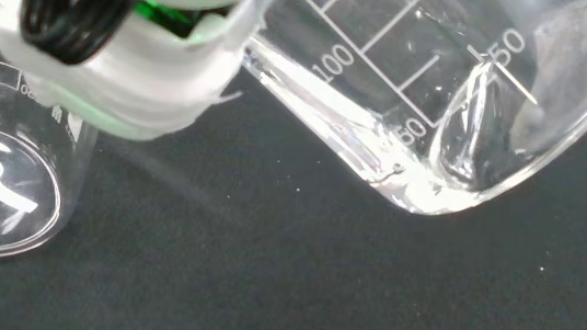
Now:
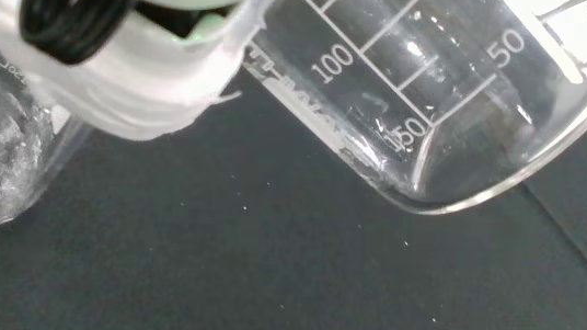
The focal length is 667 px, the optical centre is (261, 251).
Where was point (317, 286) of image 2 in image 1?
[395, 255]
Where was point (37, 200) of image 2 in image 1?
[72, 216]
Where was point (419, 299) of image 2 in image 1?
[519, 251]
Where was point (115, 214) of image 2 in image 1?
[158, 217]
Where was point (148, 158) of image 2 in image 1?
[184, 159]
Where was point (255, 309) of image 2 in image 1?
[330, 288]
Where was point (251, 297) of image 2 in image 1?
[322, 276]
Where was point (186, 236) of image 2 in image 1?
[238, 226]
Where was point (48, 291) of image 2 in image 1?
[100, 301]
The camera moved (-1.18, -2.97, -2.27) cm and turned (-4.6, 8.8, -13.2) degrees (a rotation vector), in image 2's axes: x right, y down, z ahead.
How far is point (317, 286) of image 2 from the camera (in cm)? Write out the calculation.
Match in image 1: (395, 255)
Lens distortion: small
Without the rotation = (395, 255) rotated by (4.6, -8.8, 13.2) degrees = (293, 221)
Disparity in y = 221 - 286 = -65 px
Pixels from centre = 221 - 251 = -30 px
Depth = (focal length * move down - pixels from centre * move ahead) / disparity = (667 * (-2.97) - (-30) * (-2.27)) / (-65) = (-1980.99 - 68.1) / (-65) = -2049.09 / (-65) = 31.5 cm
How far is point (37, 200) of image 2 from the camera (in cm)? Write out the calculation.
Match in image 1: (72, 216)
Lens distortion: small
Without the rotation = (72, 216) rotated by (4.6, -8.8, 13.2) degrees = (-26, 101)
Disparity in y = 101 - 200 = -99 px
Pixels from centre = 101 - 251 = -150 px
Depth = (focal length * move down - pixels from centre * move ahead) / disparity = (667 * (-2.97) - (-150) * (-2.27)) / (-99) = (-1980.99 - 340.5) / (-99) = -2321.49 / (-99) = 23.4 cm
